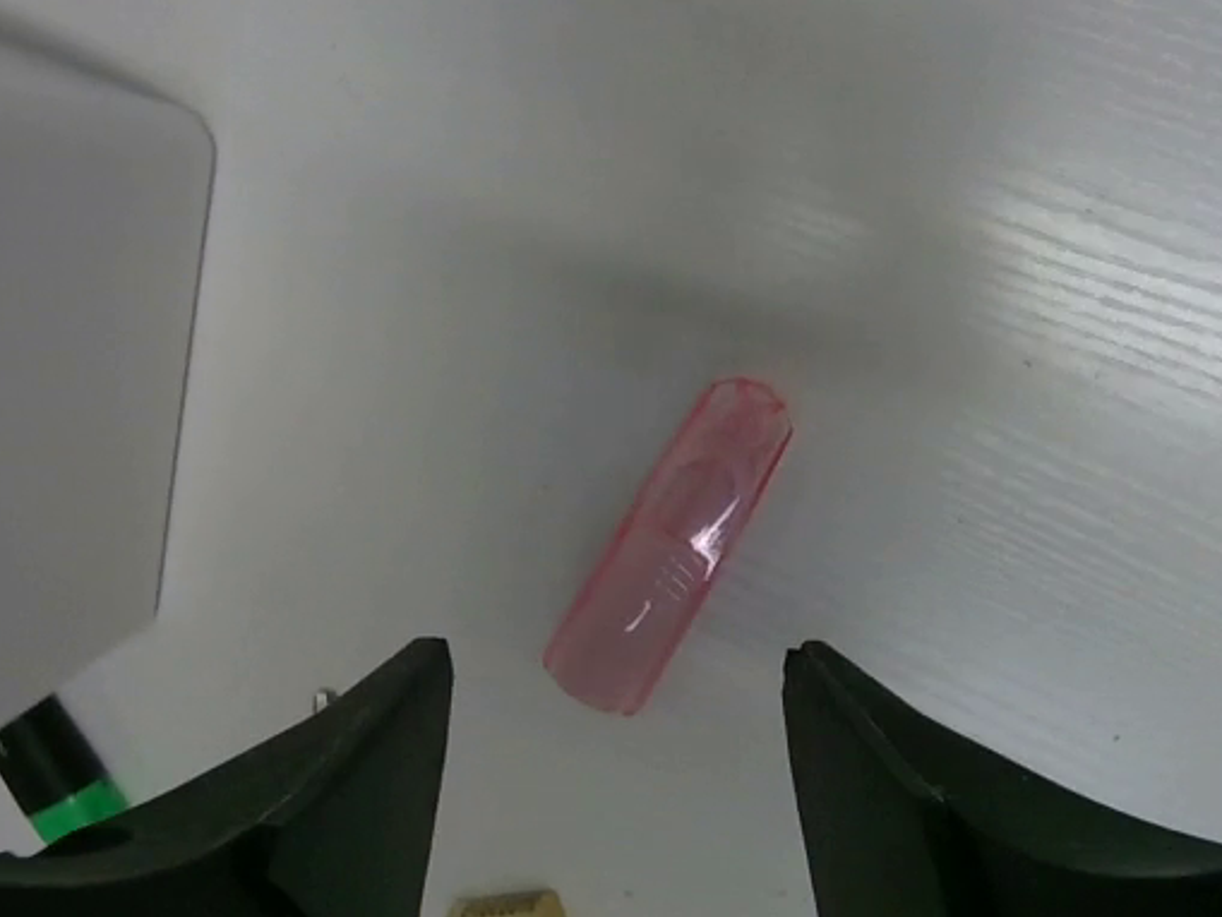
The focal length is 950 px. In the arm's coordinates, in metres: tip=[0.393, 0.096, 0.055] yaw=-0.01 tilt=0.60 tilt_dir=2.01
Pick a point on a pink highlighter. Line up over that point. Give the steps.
Pink highlighter: at (618, 637)
Going straight down, the gripper lands at: (695, 530)
Gap right in the image ≈ -0.017 m
Gap up in the image ≈ -0.026 m
Image right, in the arm's axes = (cos(yaw), sin(yaw)) = (cos(-0.01), sin(-0.01)) = (1.000, -0.010)
Image up, in the arm's axes = (-sin(yaw), cos(yaw)) = (0.010, 1.000)
Move = gap right × image right + gap up × image up = -0.017 × (1.000, -0.010) + (-0.026) × (0.010, 1.000) = (-0.017, -0.026) m
Target = tip + move = (0.393, 0.096) + (-0.017, -0.026) = (0.376, 0.070) m
Length of the move = √((-0.017)² + (-0.026)²) = 0.031 m
Lined up to begin with (within 0.02 m)? 0.031 ≥ 0.02, so no
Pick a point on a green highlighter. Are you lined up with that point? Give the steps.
Green highlighter: at (42, 754)
Going straight down, the gripper lands at: (695, 530)
Gap right in the image ≈ -0.195 m
Gap up in the image ≈ -0.089 m
Image right, in the arm's axes = (cos(yaw), sin(yaw)) = (cos(-0.01), sin(-0.01)) = (1.000, -0.010)
Image up, in the arm's axes = (-sin(yaw), cos(yaw)) = (0.010, 1.000)
Move = gap right × image right + gap up × image up = -0.195 × (1.000, -0.010) + (-0.089) × (0.010, 1.000) = (-0.196, -0.087) m
Target = tip + move = (0.393, 0.096) + (-0.196, -0.087) = (0.197, 0.009) m
Length of the move = √((-0.196)² + (-0.087)²) = 0.214 m
Lined up (within 0.02 m)? 0.214 ≥ 0.02, so no
